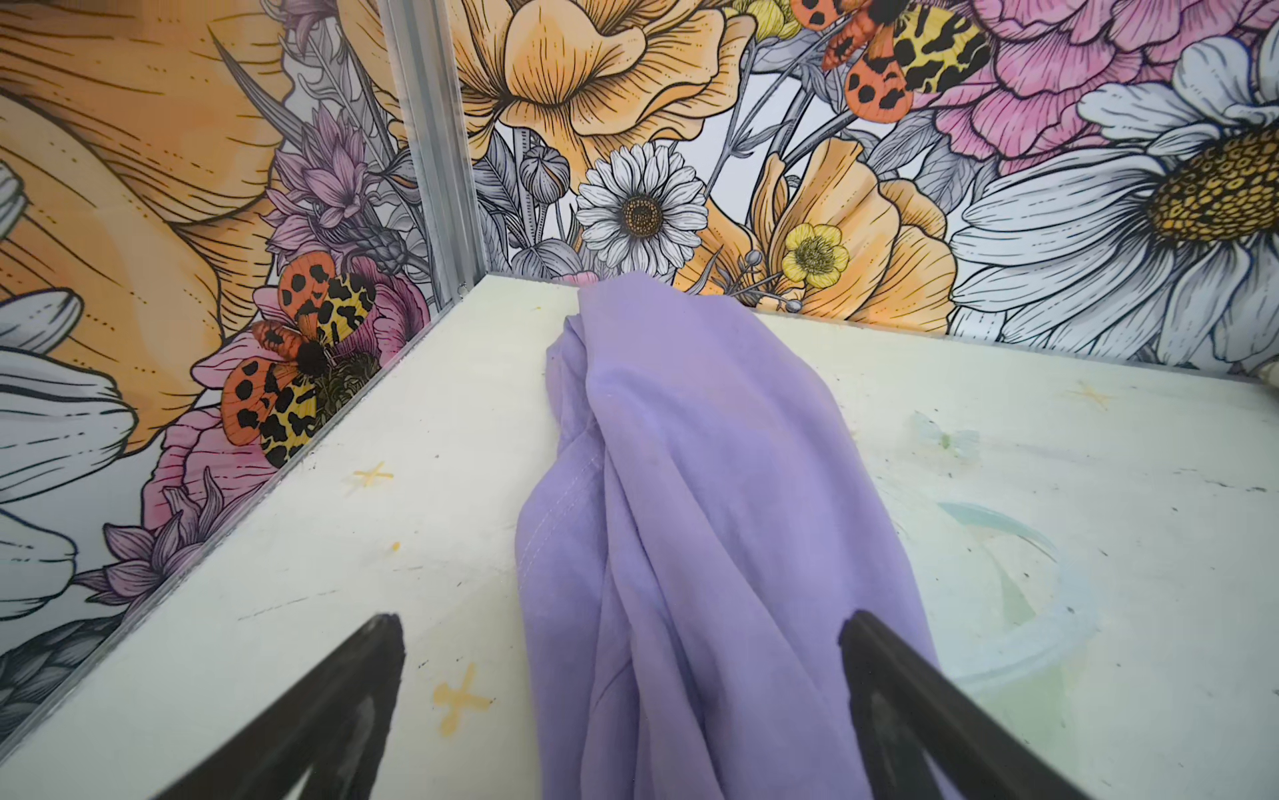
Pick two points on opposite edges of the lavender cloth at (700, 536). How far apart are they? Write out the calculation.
Real size ≈ 16.8 cm
Opposite edges: (516, 536), (895, 536)
Apparent size = 895 − 516 = 379 px
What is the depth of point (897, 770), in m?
0.081
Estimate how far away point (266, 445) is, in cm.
31.1
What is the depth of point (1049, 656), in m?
0.200
